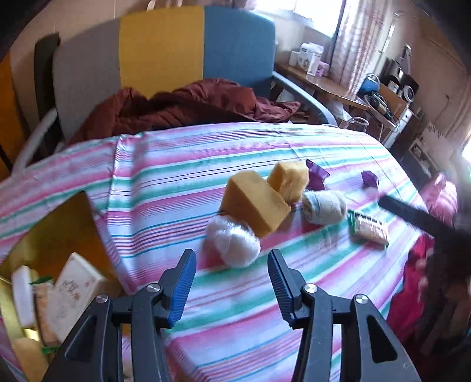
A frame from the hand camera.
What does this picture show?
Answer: It shows a striped bed with several bundled items that look like rolled socks on it, seen from above a dark gripper.
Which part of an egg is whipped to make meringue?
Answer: The egg white
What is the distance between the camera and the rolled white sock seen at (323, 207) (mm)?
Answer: 235 mm
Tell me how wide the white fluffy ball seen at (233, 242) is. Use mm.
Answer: 43 mm
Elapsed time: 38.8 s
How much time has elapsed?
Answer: The elapsed time is 38.8 s.
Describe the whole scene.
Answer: A bed with a pastel striped cover has white, brown, tan, grey and purple bundles scattered across it, with a dark red cloth lying near the headboard. A wooden box or drawer holding some items is at the lower left, and a small wooden desk stands in the background. Dark gripper fingers reach in from the bottom, and part of a person shows at the right.
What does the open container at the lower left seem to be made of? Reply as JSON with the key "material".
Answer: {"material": "wood"}
